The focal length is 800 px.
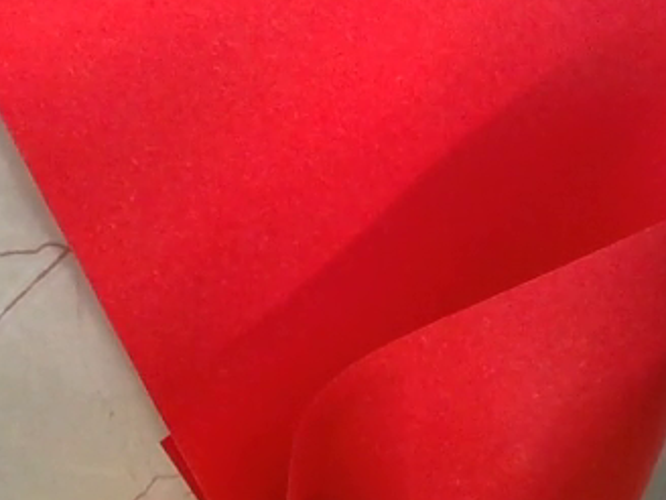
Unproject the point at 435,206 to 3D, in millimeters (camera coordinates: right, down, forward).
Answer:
(13, -5, 99)

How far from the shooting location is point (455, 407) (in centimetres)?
10.0

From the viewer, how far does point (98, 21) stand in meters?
0.082

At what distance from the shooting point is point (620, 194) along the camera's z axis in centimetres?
11.1

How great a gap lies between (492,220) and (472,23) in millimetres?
25

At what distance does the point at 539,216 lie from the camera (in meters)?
0.106

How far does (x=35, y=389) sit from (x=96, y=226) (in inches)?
0.72

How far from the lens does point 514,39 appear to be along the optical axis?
104mm

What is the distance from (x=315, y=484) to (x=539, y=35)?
63 millimetres

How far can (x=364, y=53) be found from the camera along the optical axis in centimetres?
9.5

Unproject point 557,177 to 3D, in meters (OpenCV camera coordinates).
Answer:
(0.030, -0.010, 0.107)

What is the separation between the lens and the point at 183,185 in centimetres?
8.7

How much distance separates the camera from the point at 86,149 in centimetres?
8.2

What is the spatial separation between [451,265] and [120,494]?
0.048 m

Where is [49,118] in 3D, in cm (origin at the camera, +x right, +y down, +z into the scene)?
(-2.9, -1.3, 8.1)

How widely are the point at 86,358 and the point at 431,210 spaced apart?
0.045 m

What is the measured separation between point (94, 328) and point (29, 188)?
0.053 feet

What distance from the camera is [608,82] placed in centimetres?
11.0
